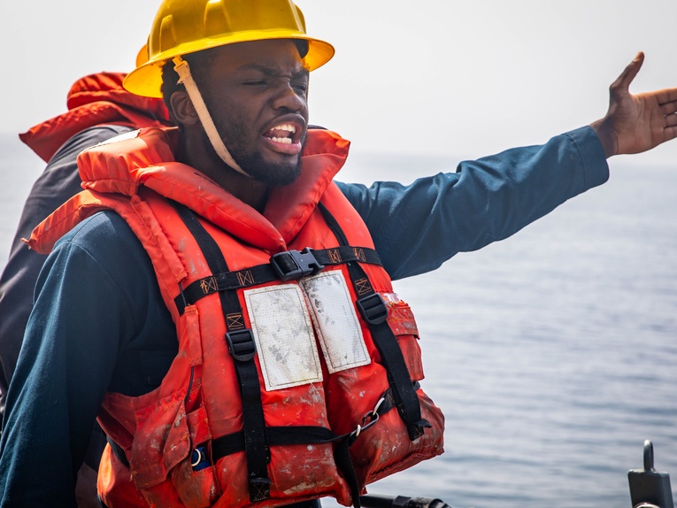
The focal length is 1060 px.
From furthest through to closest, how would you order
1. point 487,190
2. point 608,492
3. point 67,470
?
1. point 608,492
2. point 487,190
3. point 67,470

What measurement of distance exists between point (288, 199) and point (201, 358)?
0.50 metres

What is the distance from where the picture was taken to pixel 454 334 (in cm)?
1989

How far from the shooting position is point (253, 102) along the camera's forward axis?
2327 millimetres

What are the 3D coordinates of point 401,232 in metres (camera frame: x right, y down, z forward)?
(0.16, -0.05, 2.68)

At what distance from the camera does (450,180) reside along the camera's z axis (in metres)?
2.69

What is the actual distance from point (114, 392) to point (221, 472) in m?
0.32

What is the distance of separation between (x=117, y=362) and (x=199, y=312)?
23cm

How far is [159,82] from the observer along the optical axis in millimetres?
2631

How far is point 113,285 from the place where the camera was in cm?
210

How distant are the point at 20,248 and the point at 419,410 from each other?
4.27 feet

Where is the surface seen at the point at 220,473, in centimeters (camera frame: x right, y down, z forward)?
(-22, 42, 202)

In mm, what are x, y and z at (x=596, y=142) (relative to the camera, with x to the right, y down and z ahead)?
(654, -281, 2686)

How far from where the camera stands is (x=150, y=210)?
87.3 inches

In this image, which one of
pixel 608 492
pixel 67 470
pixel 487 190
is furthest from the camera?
pixel 608 492

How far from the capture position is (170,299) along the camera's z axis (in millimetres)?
2135

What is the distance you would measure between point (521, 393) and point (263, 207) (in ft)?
46.5

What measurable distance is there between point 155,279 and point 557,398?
1472cm

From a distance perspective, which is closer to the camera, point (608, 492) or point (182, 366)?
point (182, 366)

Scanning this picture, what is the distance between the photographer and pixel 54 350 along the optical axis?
6.65 feet

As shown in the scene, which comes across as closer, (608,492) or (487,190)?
(487,190)

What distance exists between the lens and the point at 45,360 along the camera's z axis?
2.03 metres
